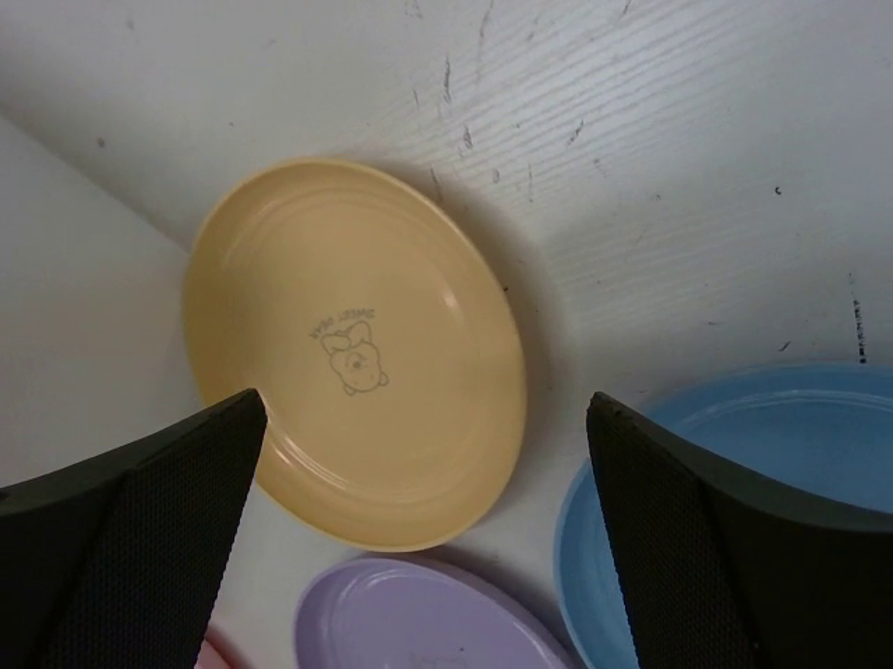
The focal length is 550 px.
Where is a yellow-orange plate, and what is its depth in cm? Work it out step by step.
Position in the image: (356, 349)
Edge pixels: (246, 182), (472, 523)
Span in pixels = sqrt((472 - 246)^2 + (523 - 182)^2) = 409 px
True span: about 19.3 cm
Distance = focal length * true span / span in pixels = 550 * 19.3 / 409 = 26.0 cm
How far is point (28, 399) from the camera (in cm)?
27.7
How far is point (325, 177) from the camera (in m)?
0.25
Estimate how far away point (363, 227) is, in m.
0.26
